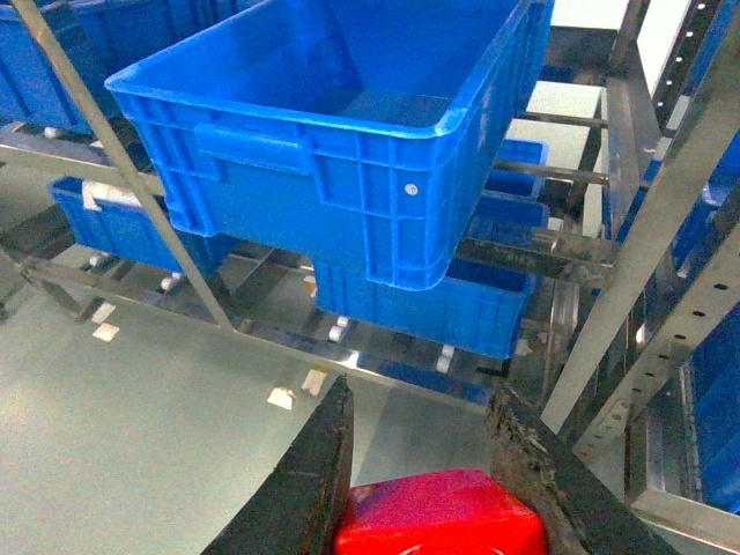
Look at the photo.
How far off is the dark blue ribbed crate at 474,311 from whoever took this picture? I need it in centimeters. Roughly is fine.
83

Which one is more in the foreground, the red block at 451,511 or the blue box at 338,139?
red block

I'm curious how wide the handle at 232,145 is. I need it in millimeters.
27

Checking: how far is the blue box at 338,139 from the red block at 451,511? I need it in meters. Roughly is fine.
0.32

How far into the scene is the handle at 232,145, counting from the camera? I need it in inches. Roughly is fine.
15

